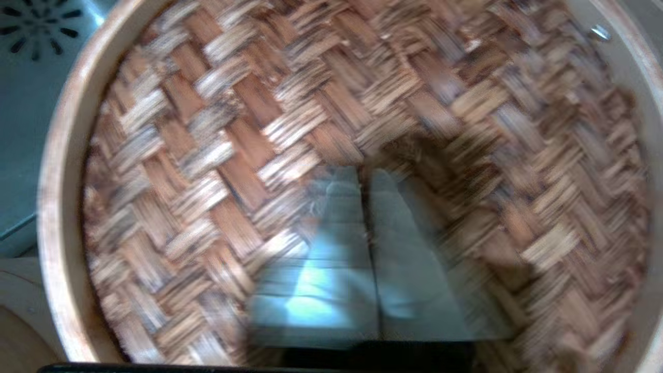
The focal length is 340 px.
**Would the surface at x=577, y=137 be more than 300 millimetres from the camera in this shot? (Y/N)**
N.

**Work out how far the surface at x=116, y=168 is from the camera's viewpoint. Tell me briefly.**
154 millimetres.

**At what distance from the camera does the surface at x=243, y=187 appear? Tell me briefly.**
Maybe 147 millimetres.

**Checking: how far is the surface at x=630, y=45 from my camera right now? Tell me briefly.**
It's 156 millimetres away.

**distance camera the surface at x=161, y=105
Tell me briefly.**
Somewhere near 157 millimetres.

**Tell me the distance from the camera to the surface at x=422, y=132. Tell me briefly.**
Depth: 148 millimetres.

